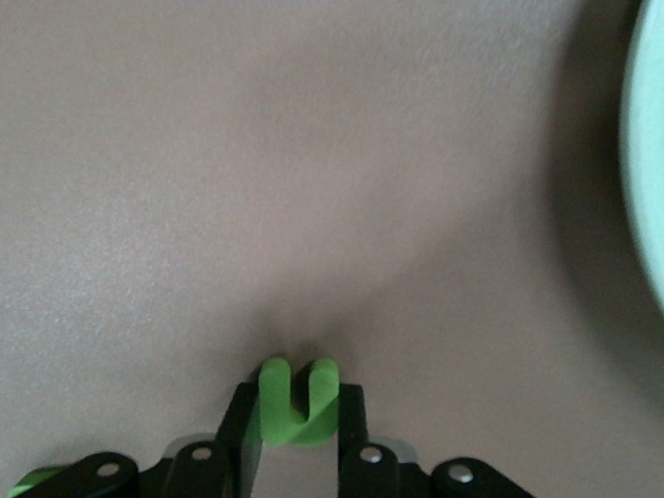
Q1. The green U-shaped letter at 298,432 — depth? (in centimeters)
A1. approximately 15.3 cm

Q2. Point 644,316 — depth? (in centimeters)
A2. approximately 15.6 cm

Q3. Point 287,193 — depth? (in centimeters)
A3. approximately 15.1 cm

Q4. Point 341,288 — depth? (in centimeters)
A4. approximately 15.5 cm

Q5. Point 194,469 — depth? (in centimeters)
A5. approximately 11.3 cm

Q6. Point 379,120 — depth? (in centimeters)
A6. approximately 14.7 cm

